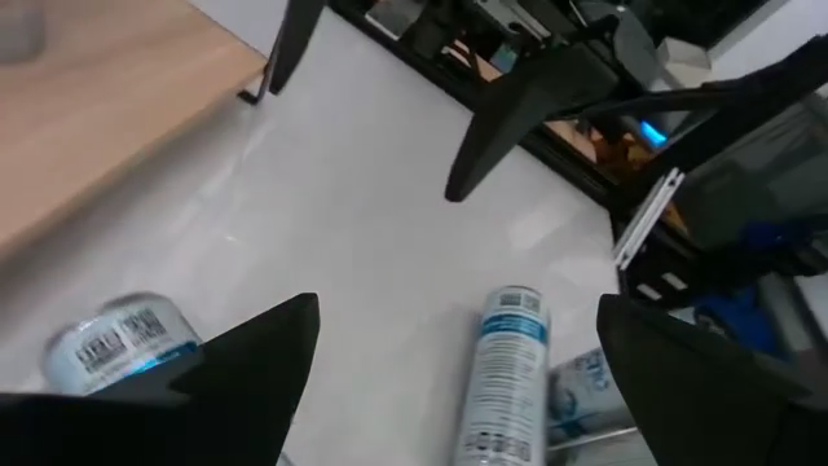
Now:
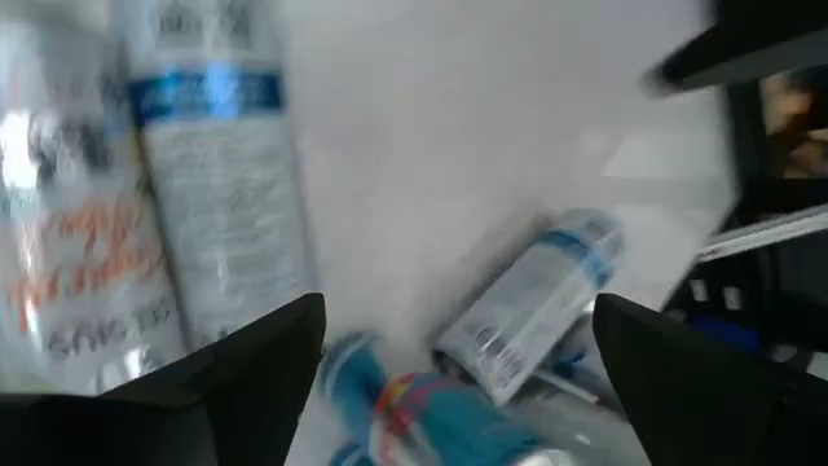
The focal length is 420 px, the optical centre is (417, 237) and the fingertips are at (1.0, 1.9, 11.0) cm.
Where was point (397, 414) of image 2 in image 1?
out of view
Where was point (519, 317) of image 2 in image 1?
[502, 406]
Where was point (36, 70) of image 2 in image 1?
out of view
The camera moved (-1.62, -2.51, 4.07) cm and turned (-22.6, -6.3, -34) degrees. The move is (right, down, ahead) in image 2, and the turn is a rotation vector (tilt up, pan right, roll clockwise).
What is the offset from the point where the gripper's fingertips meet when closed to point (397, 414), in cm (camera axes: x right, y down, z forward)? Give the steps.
Same point in image 1: out of view, so can't triangulate
Depth by eye ≈ 18.5 cm
Right of the camera = (x - centre x) × depth / focal length = (397 - 417) × 18.5 / 420 = -0.9 cm
Down from the camera = (y - centre y) × depth / focal length = (414 - 237) × 18.5 / 420 = 7.8 cm
From the fingertips = (right, down, depth) - fingertips = (-0.9, 7.8, 18.5) - (1.0, 1.9, 11.0) = (-1.9, 5.9, 7.5) cm
Is that point where the fingertips would close? no
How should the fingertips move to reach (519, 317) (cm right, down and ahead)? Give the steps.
Same point in image 1: (502, 406)
Lens distortion: small
With the camera's turn undone = (502, 406) rotated by (22.6, 6.3, 34) degrees = (483, 272)
Shift in y = 272 - 317 = -45 px
Pixels from centre = 272 - 237 = 35 px
Depth = (focal length × move down - pixels from centre × move ahead) / shift = (420 × (-2.51) - 35 × 4.07) / (-45) = (-1054.2 - 142.45) / (-45) = -1196.65 / (-45) = 26.6 cm
Right of the camera = (x - centre x) × depth / focal length = (519 - 417) × 26.6 / 420 = 6.5 cm
Down from the camera = (y - centre y) × depth / focal length = (317 - 237) × 26.6 / 420 = 5.1 cm
From the fingertips = (right, down, depth) - fingertips = (6.5, 5.1, 26.6) - (1.0, 1.9, 11.0) = (5.5, 3.2, 15.6) cm
Is that point where the fingertips would close? no
